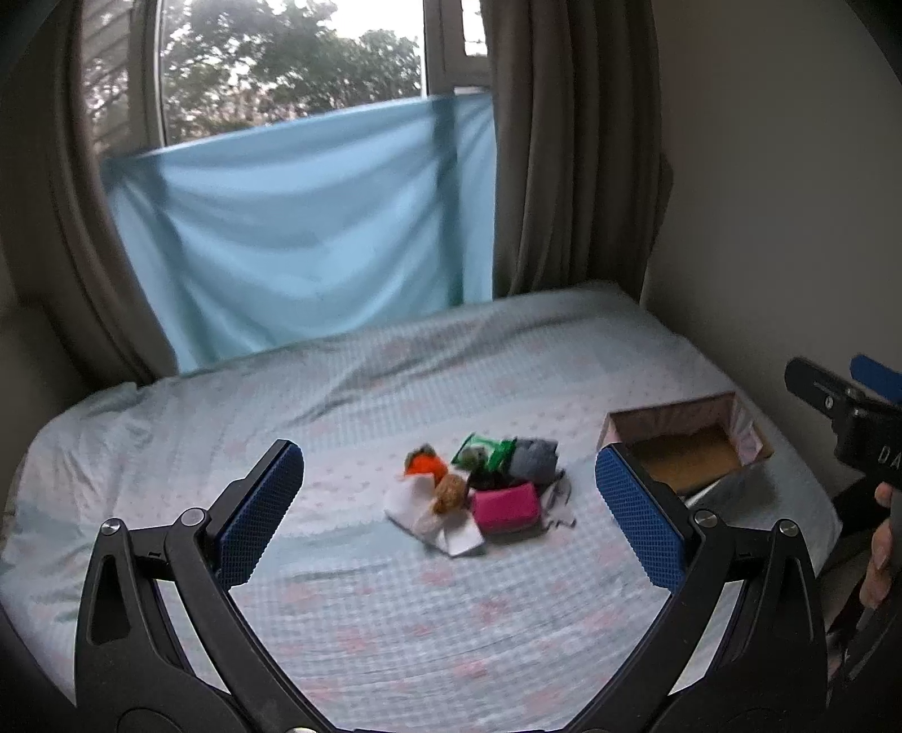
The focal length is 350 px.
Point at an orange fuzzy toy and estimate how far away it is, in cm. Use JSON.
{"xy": [421, 462], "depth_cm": 53.5}
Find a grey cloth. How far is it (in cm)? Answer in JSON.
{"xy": [580, 189], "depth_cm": 91.5}
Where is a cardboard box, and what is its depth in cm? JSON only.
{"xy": [703, 441], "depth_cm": 53.9}
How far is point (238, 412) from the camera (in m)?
0.69
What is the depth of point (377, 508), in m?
0.53
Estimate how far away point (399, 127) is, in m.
0.83
